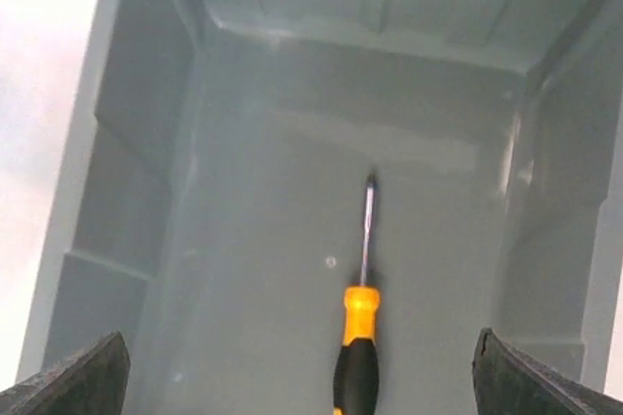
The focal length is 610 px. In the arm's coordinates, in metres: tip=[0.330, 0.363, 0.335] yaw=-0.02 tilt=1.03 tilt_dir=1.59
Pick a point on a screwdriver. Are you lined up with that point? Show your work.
Screwdriver: pixel (355, 375)
Spot straight below the gripper: (327, 357)
Gap right in the image ≈ 0.020 m
Gap up in the image ≈ -0.013 m
Image right, in the arm's axes = (cos(yaw), sin(yaw)) = (cos(-0.02), sin(-0.02)) = (1.000, -0.020)
Image up, in the arm's axes = (-sin(yaw), cos(yaw)) = (0.020, 1.000)
Move = gap right * image right + gap up * image up = 0.020 * (1.000, -0.020) + (-0.013) * (0.020, 1.000) = (0.020, -0.013) m
Goal = tip + move = (0.330, 0.363) + (0.020, -0.013) = (0.350, 0.350) m
Length of the move = sqrt(0.020^2 + (-0.013)^2) = 0.024 m
Lined up (within 0.02 m)? 0.024 >= 0.02, so no
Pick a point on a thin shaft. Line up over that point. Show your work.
Thin shaft: pixel (372, 184)
Spot straight below the gripper: (327, 357)
Gap right in the image ≈ 0.034 m
Gap up in the image ≈ 0.132 m
Image right, in the arm's axes = (cos(yaw), sin(yaw)) = (cos(-0.02), sin(-0.02)) = (1.000, -0.020)
Image up, in the arm's axes = (-sin(yaw), cos(yaw)) = (0.020, 1.000)
Move = gap right * image right + gap up * image up = 0.034 * (1.000, -0.020) + 0.132 * (0.020, 1.000) = (0.037, 0.131) m
Goal = tip + move = (0.330, 0.363) + (0.037, 0.131) = (0.367, 0.494) m
Length of the move = sqrt(0.037^2 + 0.131^2) = 0.136 m
Lined up to begin with (within 0.02 m)? 0.136 >= 0.02, so no
